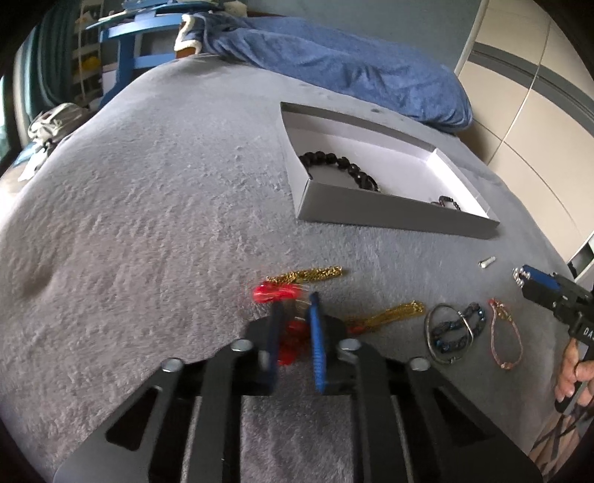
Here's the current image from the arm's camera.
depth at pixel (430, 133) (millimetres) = 675
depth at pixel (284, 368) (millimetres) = 99
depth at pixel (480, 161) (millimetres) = 703
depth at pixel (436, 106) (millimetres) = 734
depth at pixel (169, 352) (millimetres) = 88
